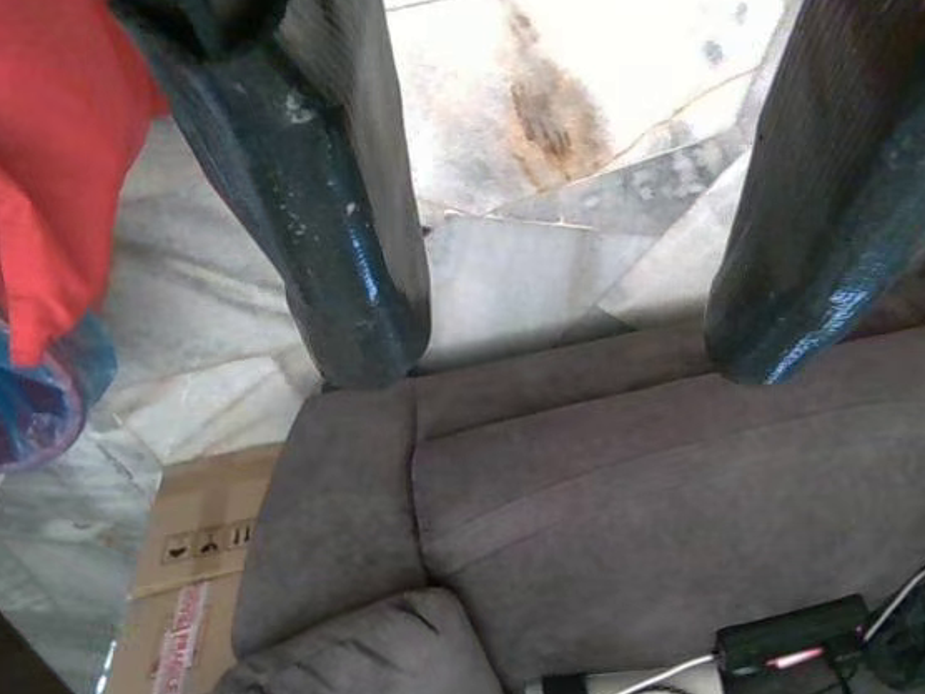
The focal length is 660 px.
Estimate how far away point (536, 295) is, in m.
1.030
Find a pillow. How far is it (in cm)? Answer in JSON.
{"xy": [388, 681], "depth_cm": 67.6}
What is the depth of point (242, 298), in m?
0.957
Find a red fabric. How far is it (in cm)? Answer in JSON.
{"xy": [70, 99], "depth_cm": 43.3}
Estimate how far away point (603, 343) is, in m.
0.975
